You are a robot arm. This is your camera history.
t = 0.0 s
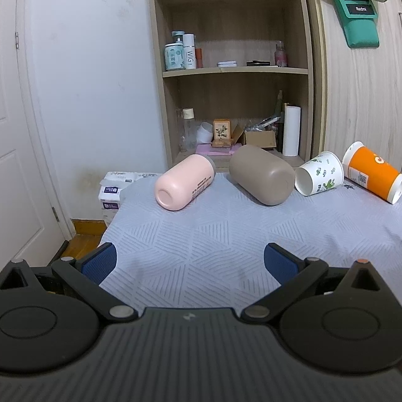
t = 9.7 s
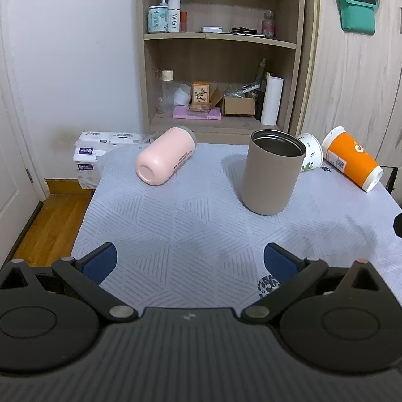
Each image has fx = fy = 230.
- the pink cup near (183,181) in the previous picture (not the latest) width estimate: 61 mm
